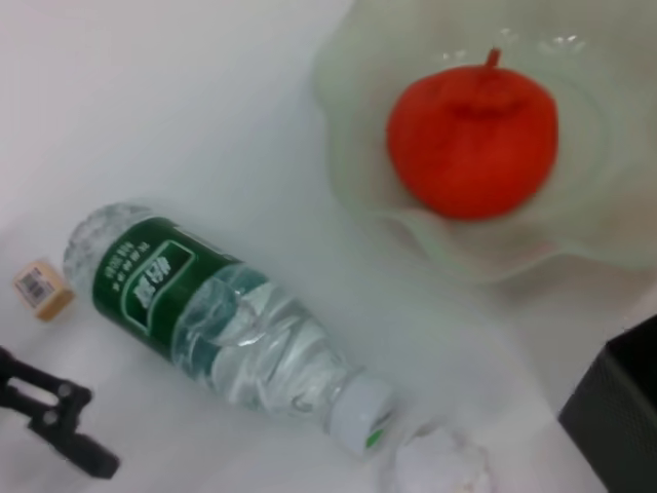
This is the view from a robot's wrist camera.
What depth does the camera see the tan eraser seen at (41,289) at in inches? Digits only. 13.9
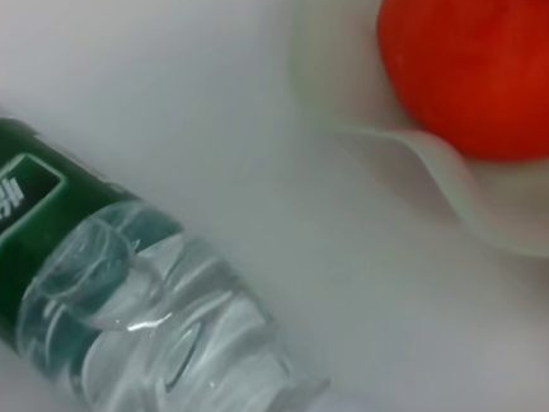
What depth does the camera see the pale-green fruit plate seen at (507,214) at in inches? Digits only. 10.2
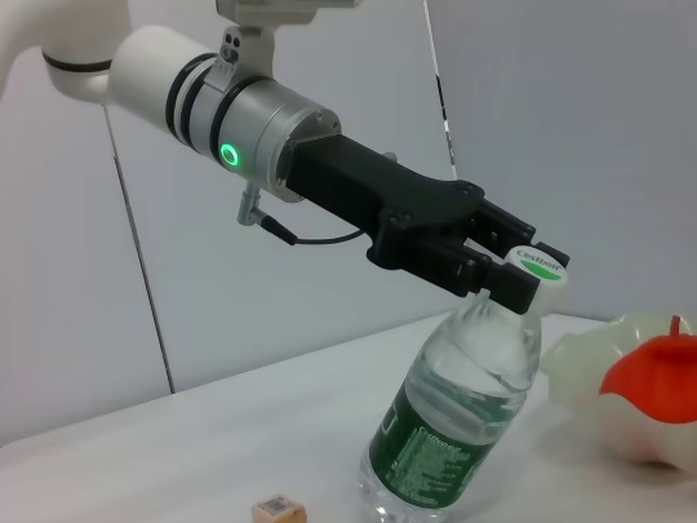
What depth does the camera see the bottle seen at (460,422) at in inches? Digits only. 15.5
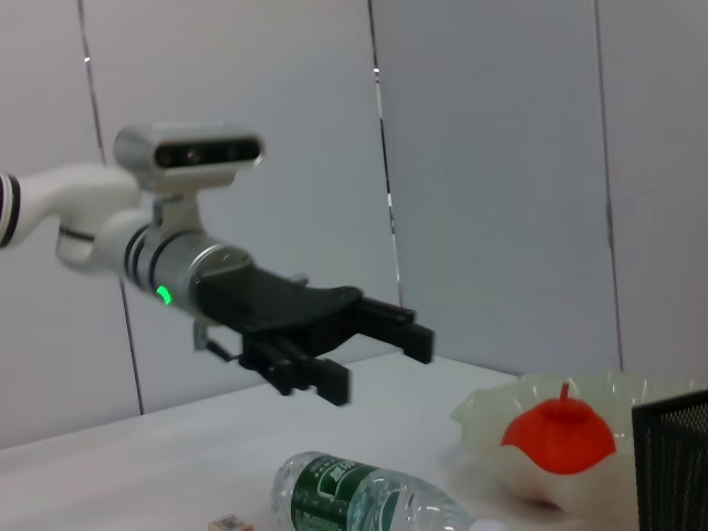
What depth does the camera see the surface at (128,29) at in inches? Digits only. 33.2
